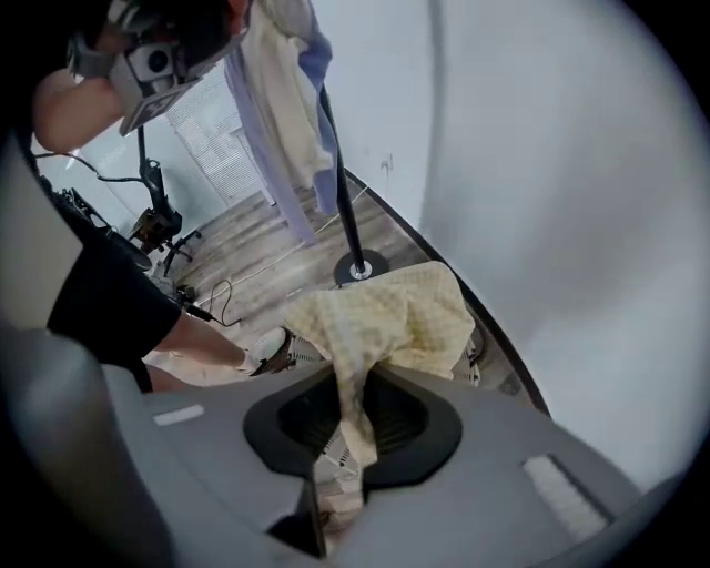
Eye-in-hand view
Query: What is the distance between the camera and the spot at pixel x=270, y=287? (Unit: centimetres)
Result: I'd say 97.9 centimetres.
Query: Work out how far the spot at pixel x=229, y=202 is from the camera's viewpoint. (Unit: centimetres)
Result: 164.8 centimetres.
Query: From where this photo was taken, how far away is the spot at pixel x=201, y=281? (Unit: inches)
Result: Its depth is about 45.0 inches.
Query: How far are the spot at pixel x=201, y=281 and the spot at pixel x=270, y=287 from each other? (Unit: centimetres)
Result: They're about 81.6 centimetres apart.
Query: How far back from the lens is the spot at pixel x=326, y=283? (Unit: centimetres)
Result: The camera is 93.2 centimetres from the spot at pixel x=326, y=283.
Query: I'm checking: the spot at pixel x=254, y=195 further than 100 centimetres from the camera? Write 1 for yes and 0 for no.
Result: 1
